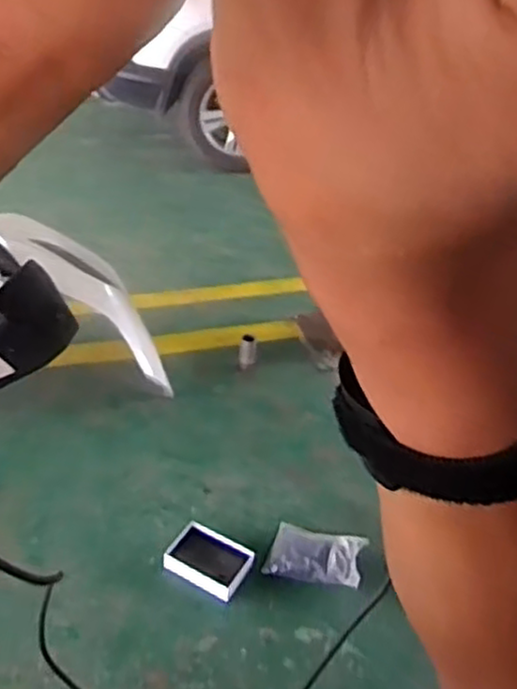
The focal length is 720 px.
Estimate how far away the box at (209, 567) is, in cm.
185.8
